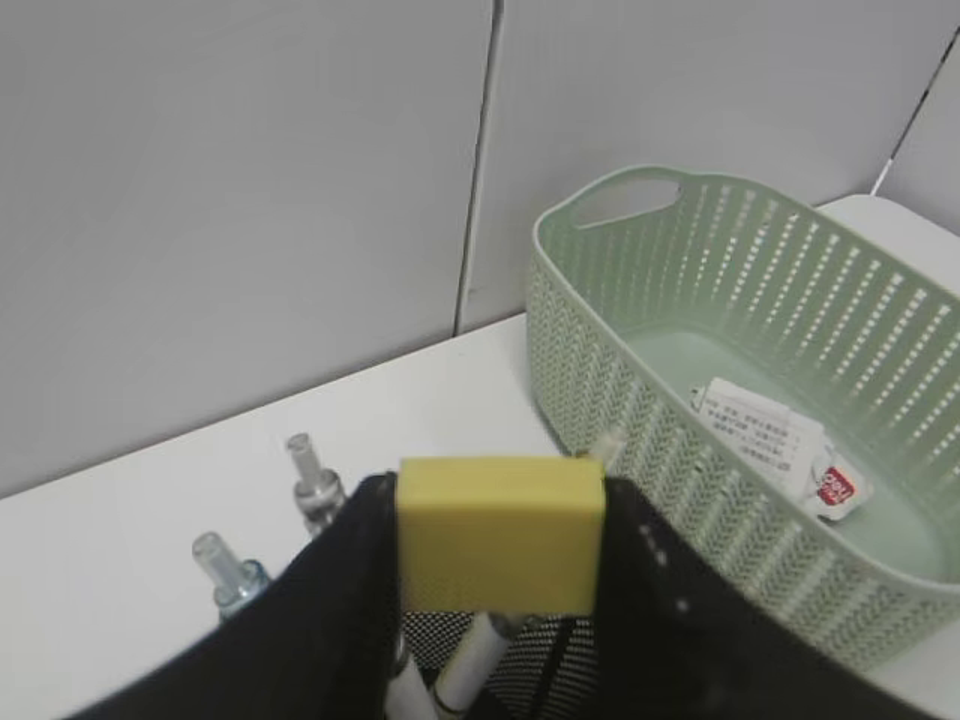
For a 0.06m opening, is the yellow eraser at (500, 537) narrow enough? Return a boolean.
true
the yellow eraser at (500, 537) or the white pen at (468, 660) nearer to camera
the yellow eraser
